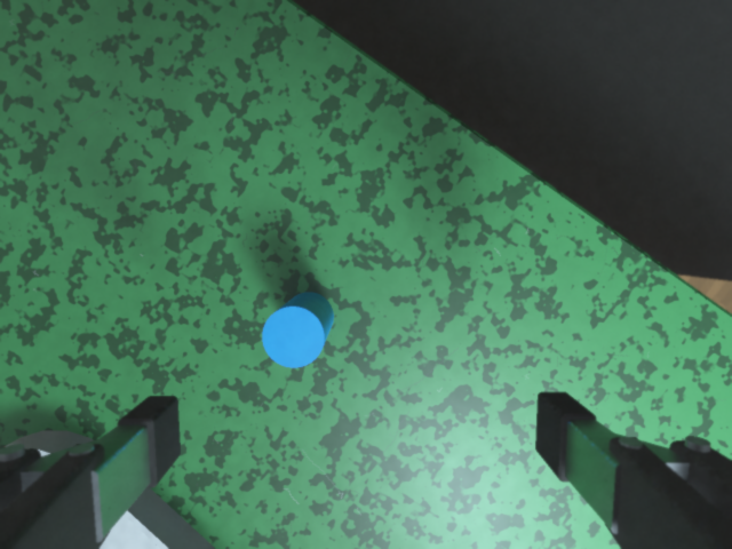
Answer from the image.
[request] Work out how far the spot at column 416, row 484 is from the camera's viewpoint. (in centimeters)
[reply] roughly 20.9 cm
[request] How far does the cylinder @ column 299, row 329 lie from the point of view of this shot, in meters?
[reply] roughly 0.159 m
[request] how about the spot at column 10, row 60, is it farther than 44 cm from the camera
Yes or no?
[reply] no
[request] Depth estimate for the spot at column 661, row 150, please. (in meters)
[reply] roughly 0.455 m
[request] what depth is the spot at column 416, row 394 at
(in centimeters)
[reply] roughly 20.5 cm
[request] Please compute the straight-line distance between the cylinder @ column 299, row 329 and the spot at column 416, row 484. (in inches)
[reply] roughly 4.2 in
